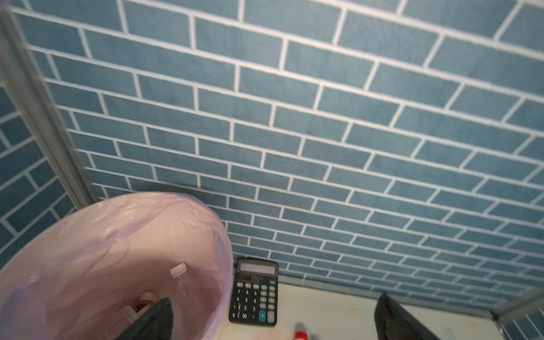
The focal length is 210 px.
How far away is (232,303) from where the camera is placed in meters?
0.50

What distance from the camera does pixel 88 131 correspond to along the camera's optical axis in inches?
15.33

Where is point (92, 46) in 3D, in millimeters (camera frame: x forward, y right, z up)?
(311, -259, 166)

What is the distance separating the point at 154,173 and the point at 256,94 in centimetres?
26.9

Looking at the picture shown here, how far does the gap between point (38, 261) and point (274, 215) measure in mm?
377

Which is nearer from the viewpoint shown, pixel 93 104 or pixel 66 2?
pixel 66 2

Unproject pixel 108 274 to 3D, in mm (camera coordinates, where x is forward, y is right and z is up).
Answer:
(370, -303, -181)

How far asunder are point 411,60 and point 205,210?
361mm

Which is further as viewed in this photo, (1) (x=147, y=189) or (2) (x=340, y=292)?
(2) (x=340, y=292)

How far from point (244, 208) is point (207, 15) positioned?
1.079 ft

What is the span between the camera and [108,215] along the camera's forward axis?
1.092 ft

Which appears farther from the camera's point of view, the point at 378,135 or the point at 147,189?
the point at 147,189

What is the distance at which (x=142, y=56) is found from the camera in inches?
12.33

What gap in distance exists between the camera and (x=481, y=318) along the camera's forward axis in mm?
615

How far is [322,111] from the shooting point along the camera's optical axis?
33.4 cm

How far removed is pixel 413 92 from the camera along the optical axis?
0.31 m

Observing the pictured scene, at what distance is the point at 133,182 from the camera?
0.45 metres

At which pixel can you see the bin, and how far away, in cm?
[223,240], 31.0 cm
